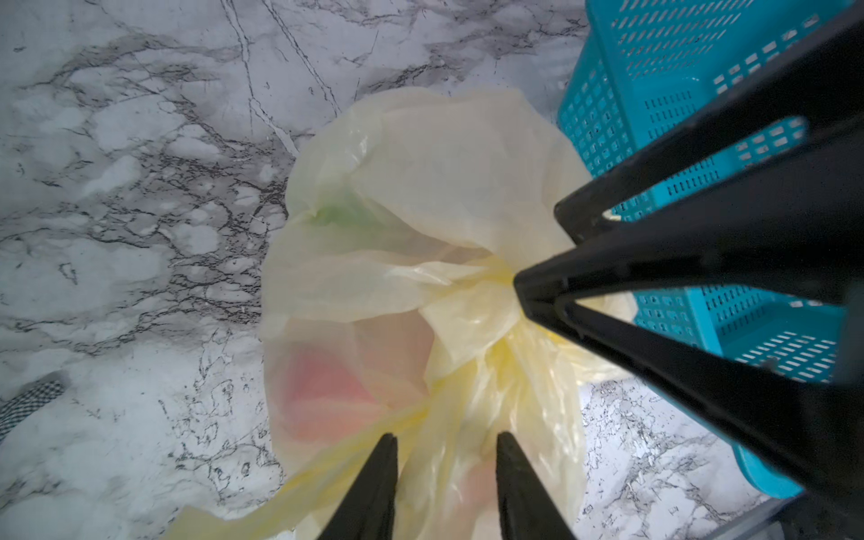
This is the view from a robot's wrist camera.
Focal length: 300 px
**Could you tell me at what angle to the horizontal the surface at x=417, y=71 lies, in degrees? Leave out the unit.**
0

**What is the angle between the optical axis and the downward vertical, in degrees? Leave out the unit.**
12

